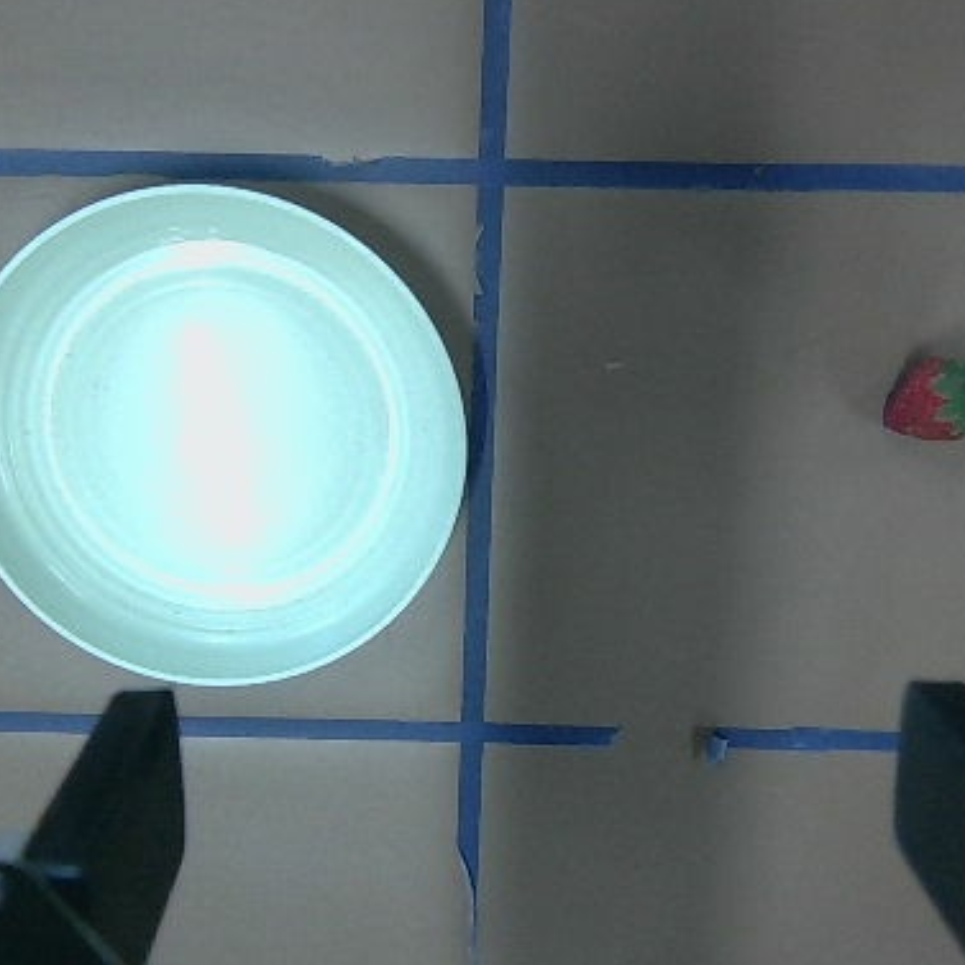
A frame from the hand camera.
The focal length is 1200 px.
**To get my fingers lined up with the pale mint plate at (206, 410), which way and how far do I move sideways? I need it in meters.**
0.114 m to the left

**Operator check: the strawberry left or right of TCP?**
Right

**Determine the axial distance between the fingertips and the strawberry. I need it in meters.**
0.289 m

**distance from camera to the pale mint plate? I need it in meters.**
0.468 m

